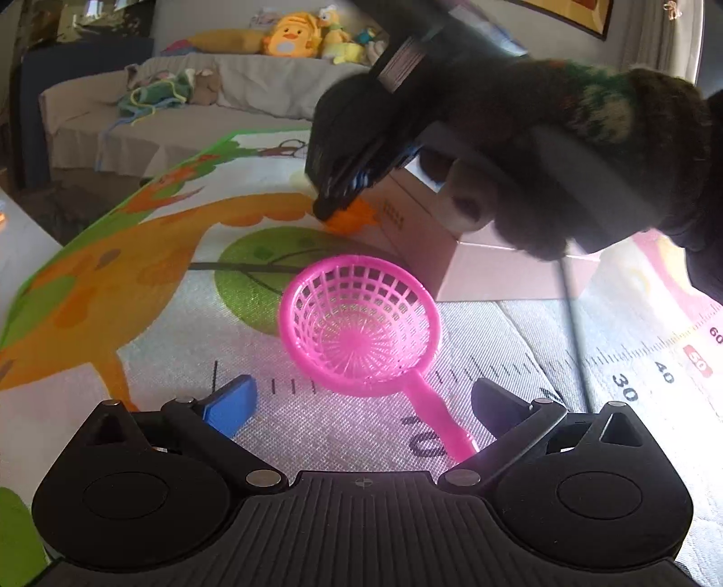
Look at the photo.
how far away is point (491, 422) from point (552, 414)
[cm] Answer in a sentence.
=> It's about 4.1cm.
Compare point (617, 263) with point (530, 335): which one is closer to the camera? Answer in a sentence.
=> Point (530, 335) is nearer the lens.
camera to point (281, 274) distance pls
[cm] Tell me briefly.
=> Estimated at 23.6cm.
